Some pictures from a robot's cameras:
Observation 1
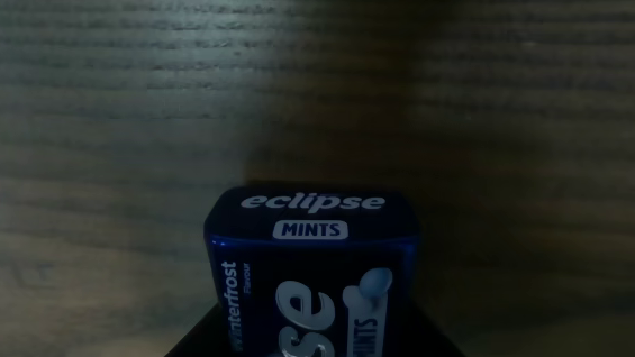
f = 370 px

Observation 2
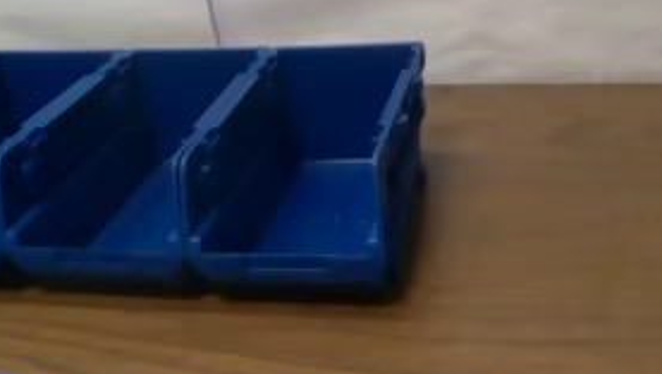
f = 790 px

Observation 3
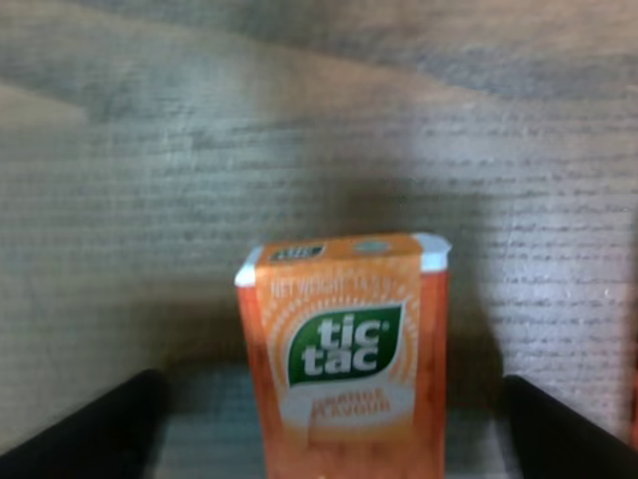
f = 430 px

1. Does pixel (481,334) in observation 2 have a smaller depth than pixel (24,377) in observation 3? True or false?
false
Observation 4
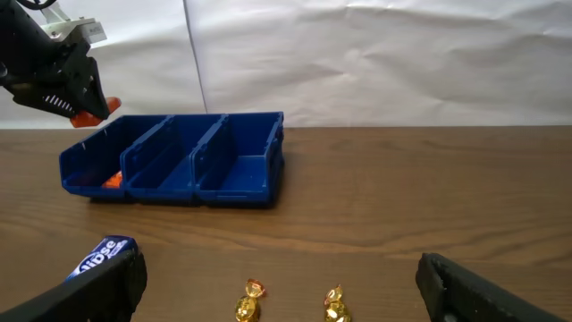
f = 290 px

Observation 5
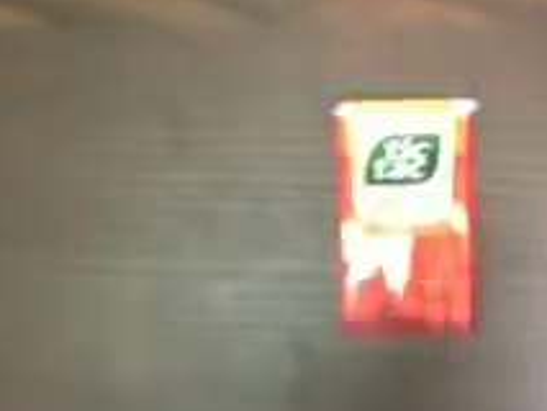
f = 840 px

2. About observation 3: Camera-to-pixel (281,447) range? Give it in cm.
7.9 centimetres
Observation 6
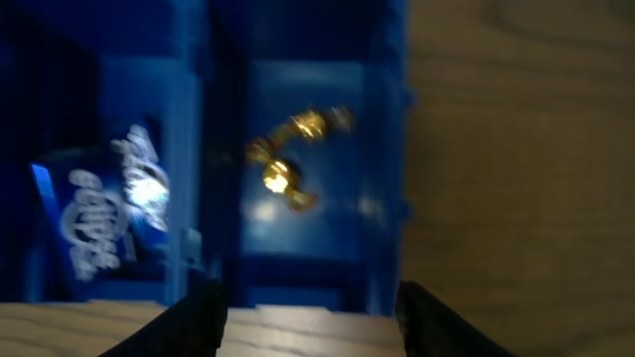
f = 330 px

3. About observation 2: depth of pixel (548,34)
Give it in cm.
55.8 centimetres
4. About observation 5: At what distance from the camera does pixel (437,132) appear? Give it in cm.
22.6 centimetres
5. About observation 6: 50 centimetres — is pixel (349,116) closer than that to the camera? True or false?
true
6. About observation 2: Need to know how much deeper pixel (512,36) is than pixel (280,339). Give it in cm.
18.1 centimetres
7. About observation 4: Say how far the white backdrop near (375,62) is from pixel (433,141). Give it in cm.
17.6 centimetres
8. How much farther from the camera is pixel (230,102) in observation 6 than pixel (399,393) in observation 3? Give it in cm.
11.9 centimetres
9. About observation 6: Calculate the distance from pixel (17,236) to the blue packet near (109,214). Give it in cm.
4.2 centimetres
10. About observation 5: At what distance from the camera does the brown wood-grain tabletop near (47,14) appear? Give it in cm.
25.4 centimetres
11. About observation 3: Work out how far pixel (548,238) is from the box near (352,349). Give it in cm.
4.9 centimetres
